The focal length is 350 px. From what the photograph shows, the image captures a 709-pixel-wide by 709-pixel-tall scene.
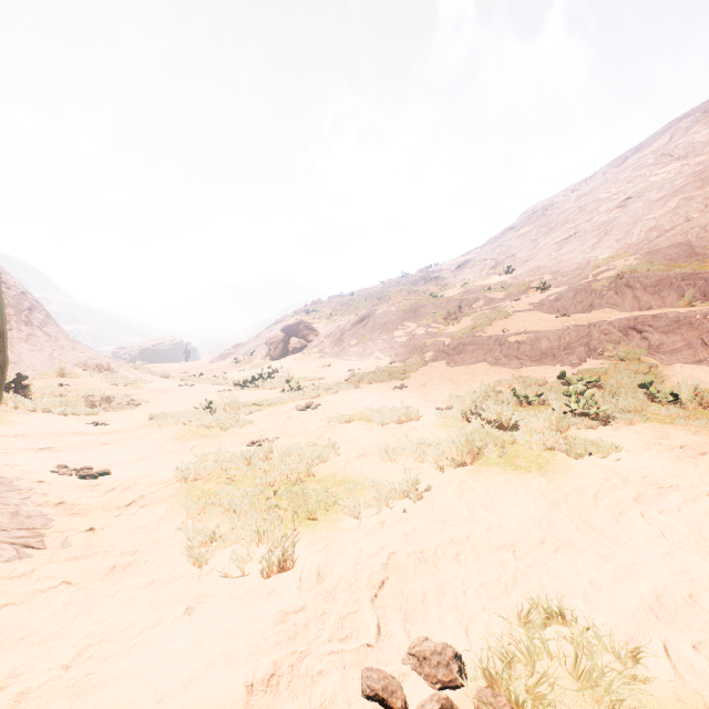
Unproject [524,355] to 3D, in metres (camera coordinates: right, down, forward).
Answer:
(5.37, 0.02, 11.20)

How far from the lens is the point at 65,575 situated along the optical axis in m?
2.18

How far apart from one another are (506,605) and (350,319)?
22.9m

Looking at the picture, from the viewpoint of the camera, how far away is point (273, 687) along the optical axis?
1517 mm

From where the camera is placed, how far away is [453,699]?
1.42m

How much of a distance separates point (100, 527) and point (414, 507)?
101 inches

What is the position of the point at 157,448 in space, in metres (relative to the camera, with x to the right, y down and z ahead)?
(-3.13, 1.49, 5.64)

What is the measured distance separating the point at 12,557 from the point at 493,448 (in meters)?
4.31

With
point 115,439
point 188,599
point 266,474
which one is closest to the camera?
point 188,599

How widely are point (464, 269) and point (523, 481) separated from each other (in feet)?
98.8

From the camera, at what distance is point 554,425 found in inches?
198

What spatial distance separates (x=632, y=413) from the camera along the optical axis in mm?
5492

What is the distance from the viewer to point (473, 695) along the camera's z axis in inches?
55.7

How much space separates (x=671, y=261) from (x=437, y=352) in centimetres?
877

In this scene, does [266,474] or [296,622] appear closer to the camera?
[296,622]

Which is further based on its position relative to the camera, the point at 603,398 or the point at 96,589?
the point at 603,398

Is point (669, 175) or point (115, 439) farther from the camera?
point (669, 175)

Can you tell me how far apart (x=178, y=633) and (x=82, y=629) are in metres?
0.48

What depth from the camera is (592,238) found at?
18.0 m

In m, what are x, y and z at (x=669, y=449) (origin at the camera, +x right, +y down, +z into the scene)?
(3.58, 1.08, 4.03)

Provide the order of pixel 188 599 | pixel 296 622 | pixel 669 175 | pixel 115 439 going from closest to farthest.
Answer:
pixel 296 622
pixel 188 599
pixel 115 439
pixel 669 175

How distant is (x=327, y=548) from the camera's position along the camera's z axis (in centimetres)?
252

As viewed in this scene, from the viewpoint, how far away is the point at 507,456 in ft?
13.6
